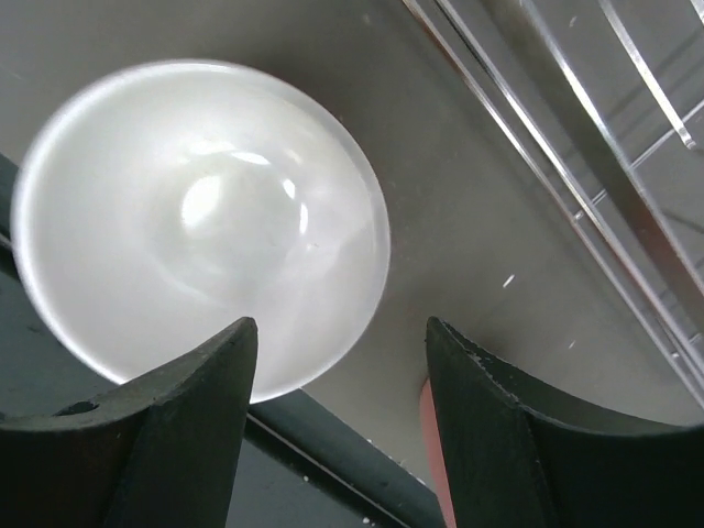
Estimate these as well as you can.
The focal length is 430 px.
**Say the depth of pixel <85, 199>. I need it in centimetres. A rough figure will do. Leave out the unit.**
15

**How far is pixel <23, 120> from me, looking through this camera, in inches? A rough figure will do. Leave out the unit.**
7

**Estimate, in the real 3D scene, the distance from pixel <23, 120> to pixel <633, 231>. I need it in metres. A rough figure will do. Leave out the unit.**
0.29

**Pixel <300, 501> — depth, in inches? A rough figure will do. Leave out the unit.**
10

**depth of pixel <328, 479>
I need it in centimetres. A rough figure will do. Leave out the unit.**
26

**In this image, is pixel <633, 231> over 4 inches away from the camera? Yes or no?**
yes

